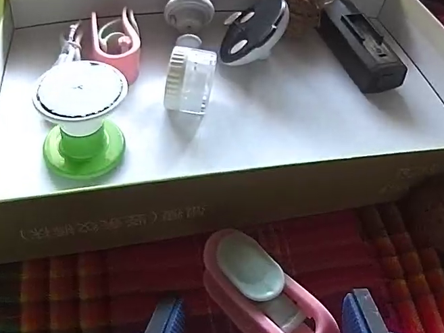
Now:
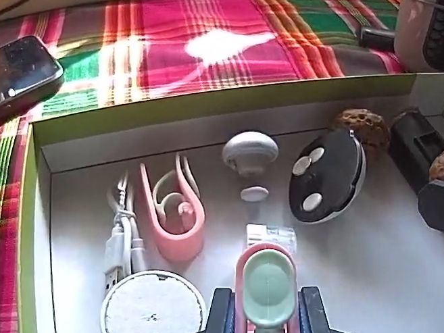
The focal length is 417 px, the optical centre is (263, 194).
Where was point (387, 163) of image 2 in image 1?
[315, 36]
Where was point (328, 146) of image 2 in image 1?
[258, 9]
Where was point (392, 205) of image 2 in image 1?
[317, 67]
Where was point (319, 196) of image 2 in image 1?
[245, 41]
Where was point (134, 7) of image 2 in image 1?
out of view
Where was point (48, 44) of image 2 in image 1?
out of view
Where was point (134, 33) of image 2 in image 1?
out of view
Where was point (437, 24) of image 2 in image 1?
out of view
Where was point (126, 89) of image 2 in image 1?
out of view
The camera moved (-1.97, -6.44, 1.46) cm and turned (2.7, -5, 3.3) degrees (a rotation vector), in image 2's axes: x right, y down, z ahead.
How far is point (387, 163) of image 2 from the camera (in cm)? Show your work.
In image 1: (315, 36)
Lens distortion: too large to triangulate
Depth ≈ 21.7 cm
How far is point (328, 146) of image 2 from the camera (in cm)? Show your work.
In image 1: (258, 9)
Lens distortion: too large to triangulate
Depth ≈ 18.7 cm
